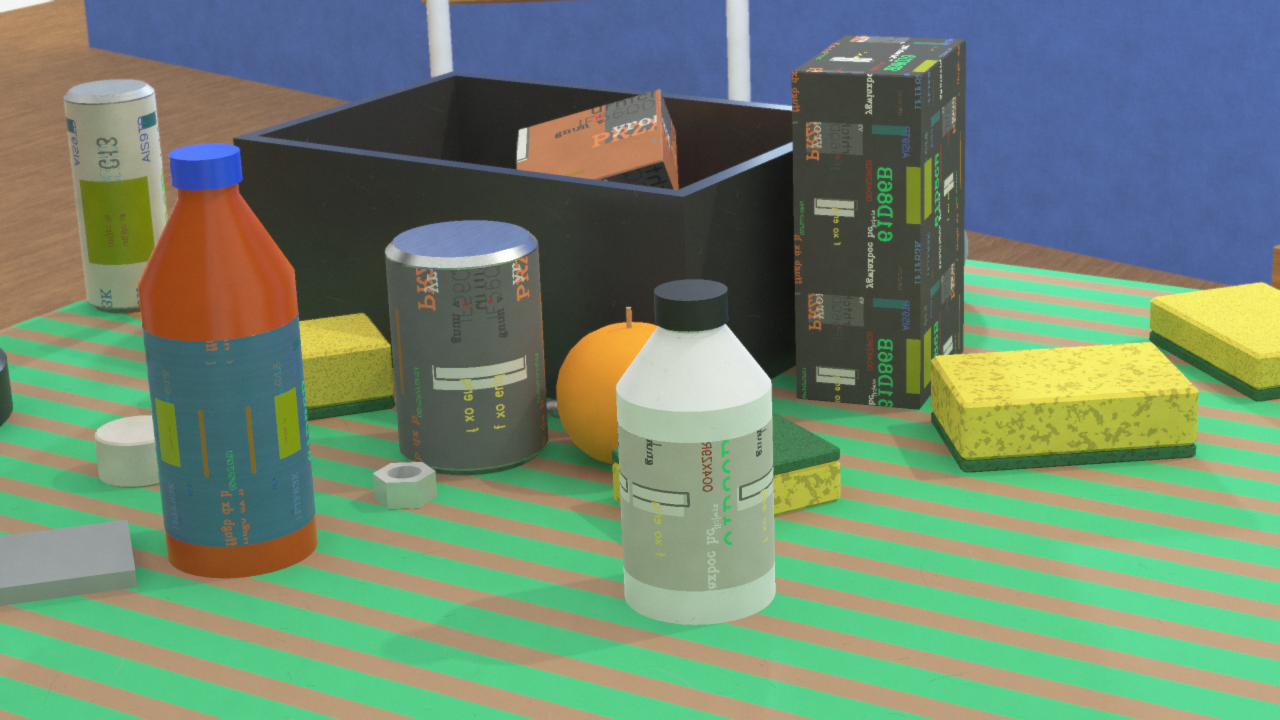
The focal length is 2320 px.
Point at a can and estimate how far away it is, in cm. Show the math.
Location: (467, 346)
Edge pixels: (460, 221), (473, 474)
Span in the image = sqrt((473 - 460)^2 + (474 - 221)^2) = 253 px
Actual span: about 12.4 cm
Depth = focal length * actual span / span in the image = 2320 * 12.4 / 253 = 113.7 cm
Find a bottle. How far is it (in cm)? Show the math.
Location: (696, 466)
Edge pixels: (691, 279), (699, 624)
Span in the image = sqrt((699 - 691)^2 + (624 - 279)^2) = 345 px
Actual span: about 14.2 cm
Depth = focal length * actual span / span in the image = 2320 * 14.2 / 345 = 95.5 cm
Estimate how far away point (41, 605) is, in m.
1.00
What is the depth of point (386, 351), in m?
1.21
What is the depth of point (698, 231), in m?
1.16
